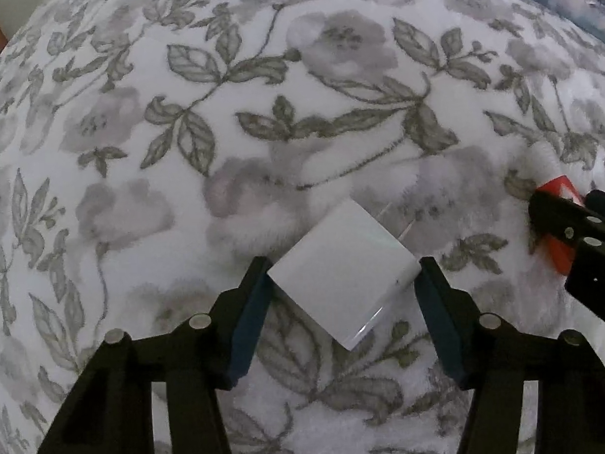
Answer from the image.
What gripper opening do I need for the white charger (cm)? Number only.
Answer: 3.8
Estimate the camera's range to the white charger. Measure in cm. Number only.
Answer: 10.3
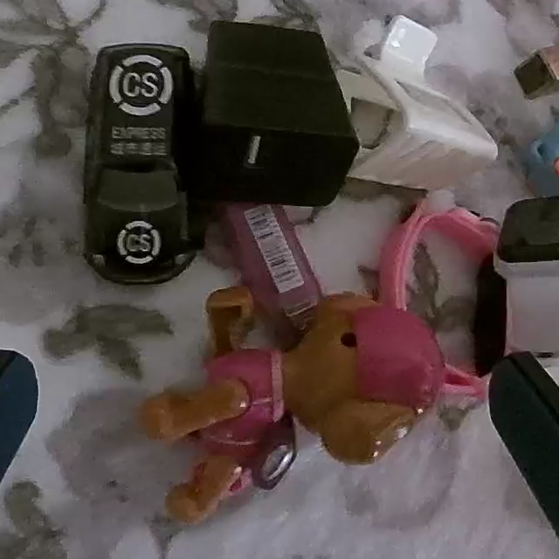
Estimate the camera's range to the black toy car. Measure in cm. Number only.
Answer: 14.6
